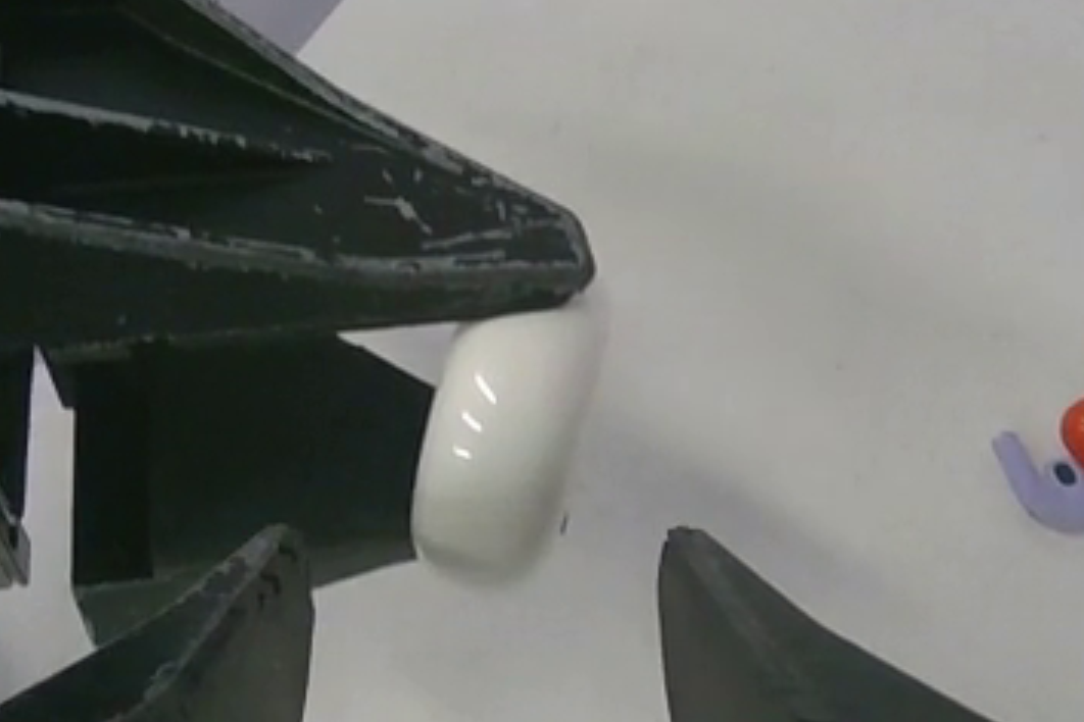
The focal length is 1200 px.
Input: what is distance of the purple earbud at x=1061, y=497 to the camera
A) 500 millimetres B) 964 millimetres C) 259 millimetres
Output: C
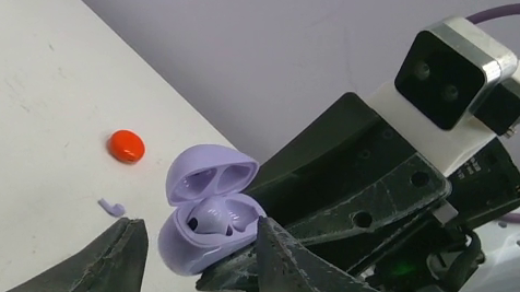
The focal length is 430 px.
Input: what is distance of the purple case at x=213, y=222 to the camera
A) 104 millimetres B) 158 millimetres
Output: B
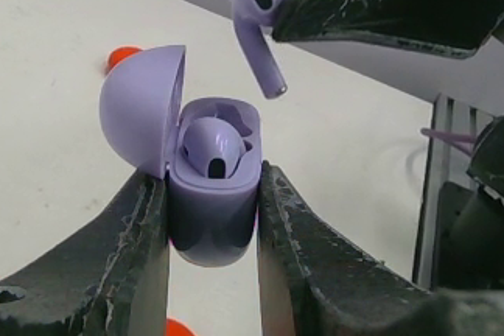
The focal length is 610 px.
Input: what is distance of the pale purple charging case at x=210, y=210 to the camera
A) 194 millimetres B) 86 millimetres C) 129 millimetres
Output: C
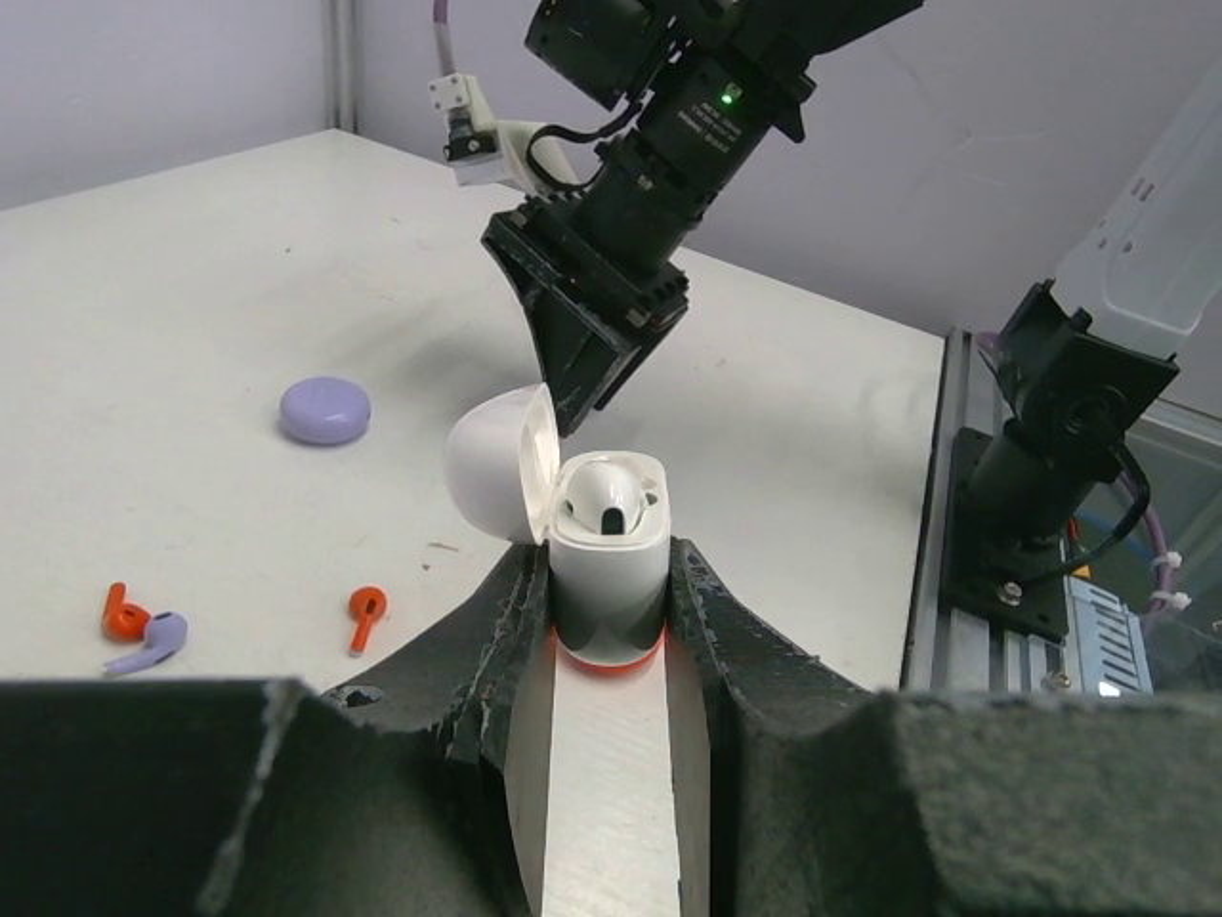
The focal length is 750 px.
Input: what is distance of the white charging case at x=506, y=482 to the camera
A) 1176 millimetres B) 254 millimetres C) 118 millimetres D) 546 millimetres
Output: C
